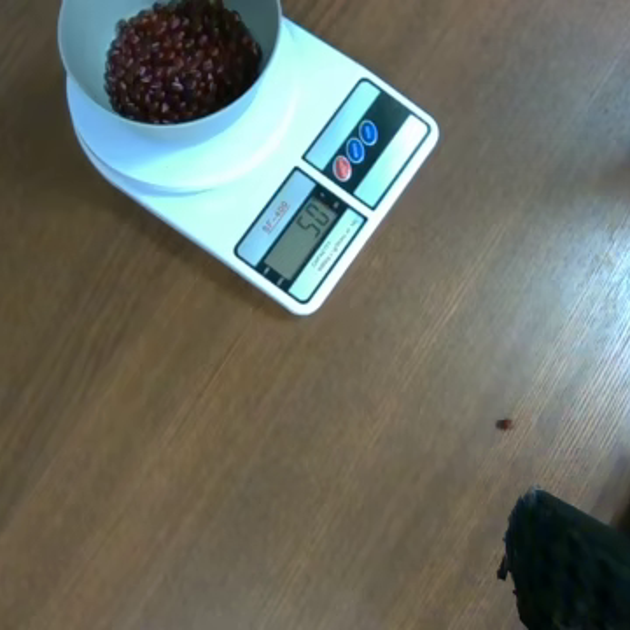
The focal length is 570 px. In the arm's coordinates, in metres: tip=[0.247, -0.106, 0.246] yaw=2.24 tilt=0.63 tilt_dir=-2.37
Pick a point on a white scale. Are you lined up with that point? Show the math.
White scale: pixel (277, 193)
Where the gripper would land if it went straight down: (280, 442)
Gap right in the image ≈ -0.002 m
Gap up in the image ≈ 0.151 m
Image right, in the arm's axes = (cos(yaw), sin(yaw)) = (cos(2.24), sin(2.24)) = (-0.620, 0.784)
Image up, in the arm's axes = (-sin(yaw), cos(yaw)) = (-0.784, -0.620)
Move = gap right × image right + gap up × image up = -0.002 × (-0.620, 0.784) + 0.151 × (-0.784, -0.620) = (-0.117, -0.095) m
Goal = tip + move = (0.247, -0.106) + (-0.117, -0.095) = (0.130, -0.201) m
Distance to move = √((-0.117)² + (-0.095)²) = 0.151 m
Lined up (within 0.02 m)? 0.151 ≥ 0.02, so no
